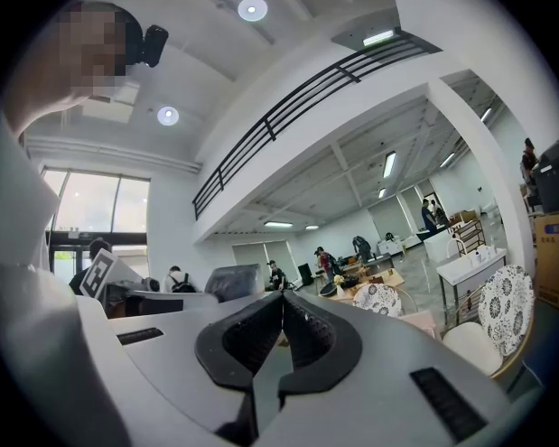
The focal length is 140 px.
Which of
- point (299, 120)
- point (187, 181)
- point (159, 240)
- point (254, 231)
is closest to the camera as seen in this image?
point (299, 120)

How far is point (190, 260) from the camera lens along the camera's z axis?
3032 mm

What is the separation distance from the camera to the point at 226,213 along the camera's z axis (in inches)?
92.54

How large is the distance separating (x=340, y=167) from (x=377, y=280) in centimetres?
211.0

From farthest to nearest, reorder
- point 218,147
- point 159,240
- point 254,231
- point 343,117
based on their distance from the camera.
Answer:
1. point 254,231
2. point 218,147
3. point 159,240
4. point 343,117

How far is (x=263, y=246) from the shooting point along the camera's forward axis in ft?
17.314

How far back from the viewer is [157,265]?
2.382 meters

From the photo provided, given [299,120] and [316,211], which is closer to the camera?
[299,120]

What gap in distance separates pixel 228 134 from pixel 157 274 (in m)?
3.621

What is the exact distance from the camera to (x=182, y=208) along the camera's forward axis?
335.3 centimetres

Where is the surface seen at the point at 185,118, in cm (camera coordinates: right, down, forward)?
(-243.8, -272.9, 264.4)

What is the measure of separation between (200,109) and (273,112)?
7.249ft

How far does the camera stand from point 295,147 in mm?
1552

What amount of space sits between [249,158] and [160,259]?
2.929 meters

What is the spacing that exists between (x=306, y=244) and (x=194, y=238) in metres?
4.292

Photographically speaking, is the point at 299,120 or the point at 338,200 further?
the point at 338,200

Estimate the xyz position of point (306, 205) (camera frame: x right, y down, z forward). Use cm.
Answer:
(78.5, -52.5, 389.7)

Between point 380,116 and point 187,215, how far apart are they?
4.648 meters

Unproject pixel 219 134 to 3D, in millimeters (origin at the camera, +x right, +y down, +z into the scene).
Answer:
(-1556, -2339, 3058)

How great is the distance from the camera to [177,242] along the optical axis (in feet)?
9.629

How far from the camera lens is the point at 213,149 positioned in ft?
10.733

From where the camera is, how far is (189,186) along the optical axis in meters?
3.719

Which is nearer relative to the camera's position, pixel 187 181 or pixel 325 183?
pixel 325 183
